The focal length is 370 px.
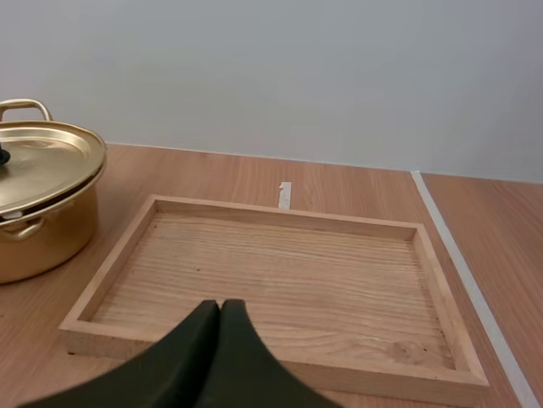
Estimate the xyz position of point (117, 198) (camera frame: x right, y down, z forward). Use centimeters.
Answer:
(-16.2, -0.5, 38.3)

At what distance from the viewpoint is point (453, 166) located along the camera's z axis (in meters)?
0.469

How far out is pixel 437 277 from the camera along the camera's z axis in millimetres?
282

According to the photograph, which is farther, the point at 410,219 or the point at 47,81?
the point at 47,81

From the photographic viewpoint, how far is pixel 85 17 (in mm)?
406

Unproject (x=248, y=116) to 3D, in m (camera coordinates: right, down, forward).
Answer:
(-0.028, -0.108, 0.455)

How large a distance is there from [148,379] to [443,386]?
0.208m

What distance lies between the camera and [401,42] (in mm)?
396

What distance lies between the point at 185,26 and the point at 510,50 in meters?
0.347

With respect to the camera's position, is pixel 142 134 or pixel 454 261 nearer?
pixel 454 261

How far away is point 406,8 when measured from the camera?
37.8 centimetres

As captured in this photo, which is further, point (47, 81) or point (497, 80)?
point (47, 81)

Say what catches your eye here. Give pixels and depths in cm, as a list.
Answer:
- pot (20,203): 23.9 cm

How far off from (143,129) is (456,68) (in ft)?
1.236

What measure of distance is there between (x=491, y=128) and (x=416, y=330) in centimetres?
29.9

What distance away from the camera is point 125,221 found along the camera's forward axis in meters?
0.353

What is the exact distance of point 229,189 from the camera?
1.359 feet

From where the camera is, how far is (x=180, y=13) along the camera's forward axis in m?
0.397
